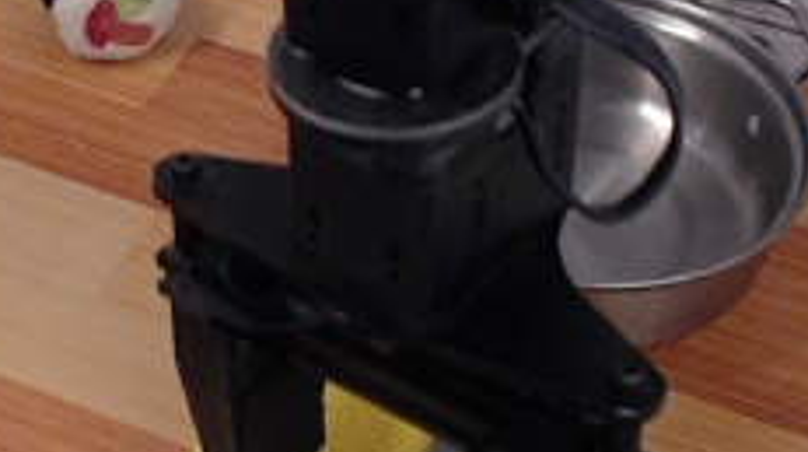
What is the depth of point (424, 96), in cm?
32.0
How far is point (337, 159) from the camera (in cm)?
33.9
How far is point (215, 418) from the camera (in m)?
0.396
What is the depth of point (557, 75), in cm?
35.0
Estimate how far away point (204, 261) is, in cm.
38.7
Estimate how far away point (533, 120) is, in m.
0.350
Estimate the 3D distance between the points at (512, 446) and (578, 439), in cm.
1.1
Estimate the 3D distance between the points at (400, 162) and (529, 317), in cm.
4.0
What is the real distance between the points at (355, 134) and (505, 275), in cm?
5.2
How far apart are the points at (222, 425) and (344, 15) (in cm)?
10.3
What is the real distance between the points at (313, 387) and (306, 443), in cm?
1.3
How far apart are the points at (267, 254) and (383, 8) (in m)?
0.065
